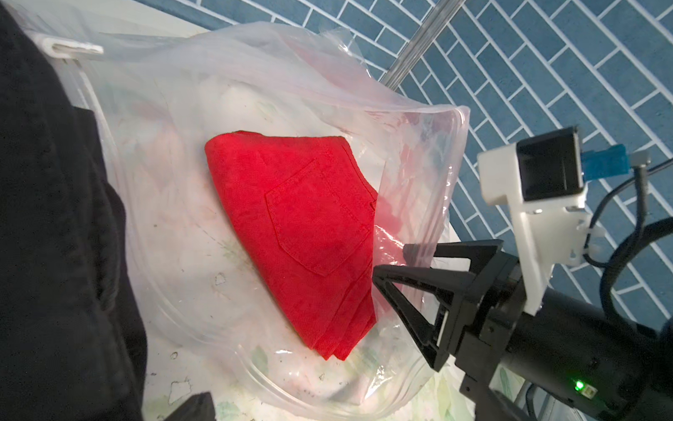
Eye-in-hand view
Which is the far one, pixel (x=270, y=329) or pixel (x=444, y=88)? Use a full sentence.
Of pixel (x=270, y=329) and pixel (x=444, y=88), the more remote from the camera is pixel (x=444, y=88).
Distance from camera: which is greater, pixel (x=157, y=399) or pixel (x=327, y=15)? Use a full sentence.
Ranking pixel (x=157, y=399) and pixel (x=327, y=15) by depth, the farther comes out as pixel (x=327, y=15).
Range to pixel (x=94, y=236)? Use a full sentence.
The range from the camera to pixel (x=94, y=236) is 0.10 meters.
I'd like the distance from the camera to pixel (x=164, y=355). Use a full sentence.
The distance from the camera to pixel (x=164, y=355) is 0.21 meters.
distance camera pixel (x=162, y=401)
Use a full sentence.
Looking through the camera, pixel (x=162, y=401) is about 0.20 meters away.
